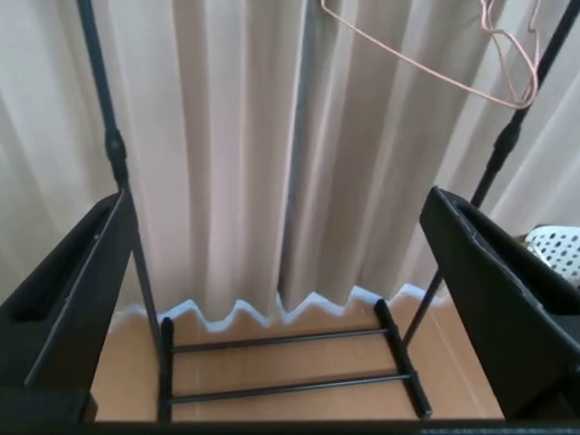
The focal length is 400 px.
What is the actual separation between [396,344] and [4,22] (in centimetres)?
135.6

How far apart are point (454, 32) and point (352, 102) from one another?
252 millimetres

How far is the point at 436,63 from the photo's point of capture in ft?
3.056

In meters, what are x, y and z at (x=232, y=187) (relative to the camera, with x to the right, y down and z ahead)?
(-0.157, -0.081, 1.056)

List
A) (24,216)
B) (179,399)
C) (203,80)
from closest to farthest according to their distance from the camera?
(203,80)
(24,216)
(179,399)

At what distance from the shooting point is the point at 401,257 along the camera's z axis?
1331 millimetres

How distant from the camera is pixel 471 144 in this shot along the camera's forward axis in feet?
3.730

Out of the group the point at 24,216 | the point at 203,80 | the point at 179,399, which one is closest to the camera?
the point at 203,80

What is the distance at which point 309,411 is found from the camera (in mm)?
1191

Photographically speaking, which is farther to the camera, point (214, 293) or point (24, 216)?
point (214, 293)

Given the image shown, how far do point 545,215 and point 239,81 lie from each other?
1.100 m

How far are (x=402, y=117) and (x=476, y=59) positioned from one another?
0.198m

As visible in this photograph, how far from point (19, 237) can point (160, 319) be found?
0.518 meters

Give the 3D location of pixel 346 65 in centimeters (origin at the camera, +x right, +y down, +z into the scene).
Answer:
(12.3, -34.0, 89.8)

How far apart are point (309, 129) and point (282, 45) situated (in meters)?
0.208

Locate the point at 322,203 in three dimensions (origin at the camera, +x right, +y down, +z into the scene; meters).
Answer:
(0.086, -0.041, 1.134)

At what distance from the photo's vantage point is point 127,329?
132.5 cm

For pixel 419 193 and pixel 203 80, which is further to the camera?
pixel 419 193

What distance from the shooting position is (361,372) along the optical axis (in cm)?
129.7

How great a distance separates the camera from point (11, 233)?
3.478 feet

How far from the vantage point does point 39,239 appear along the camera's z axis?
109.2 centimetres

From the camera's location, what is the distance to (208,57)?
76.1 centimetres

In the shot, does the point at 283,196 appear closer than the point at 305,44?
No
